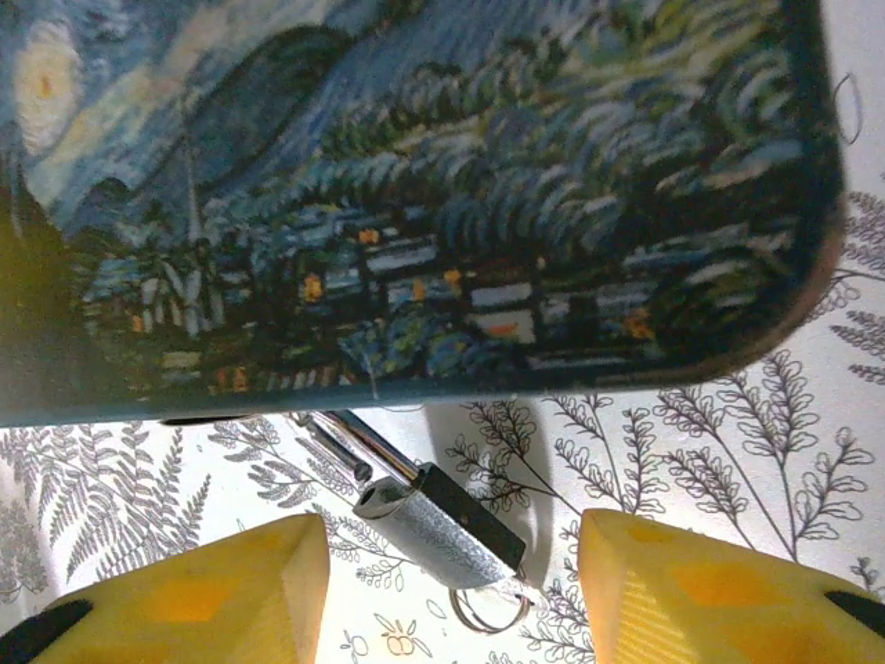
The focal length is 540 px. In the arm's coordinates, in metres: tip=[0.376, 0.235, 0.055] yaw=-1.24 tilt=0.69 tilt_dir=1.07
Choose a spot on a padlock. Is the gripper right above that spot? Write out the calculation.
Padlock: pixel (436, 531)
Going straight down, the gripper lands at: (536, 486)
Error right in the image ~ -0.015 m
Error up in the image ~ -0.006 m
Image right, in the arm's axes = (cos(yaw), sin(yaw)) = (cos(-1.24), sin(-1.24)) = (0.325, -0.946)
Image up, in the arm's axes = (-sin(yaw), cos(yaw)) = (0.946, 0.325)
Move = error right * image right + error up * image up = -0.015 * (0.325, -0.946) + (-0.006) * (0.946, 0.325) = (-0.011, 0.012) m
Goal = tip + move = (0.376, 0.235) + (-0.011, 0.012) = (0.365, 0.247) m
Length of the move = sqrt((-0.011)**2 + 0.012**2) = 0.016 m
Lined up (within 0.02 m)? 0.016 < 0.02, so yes
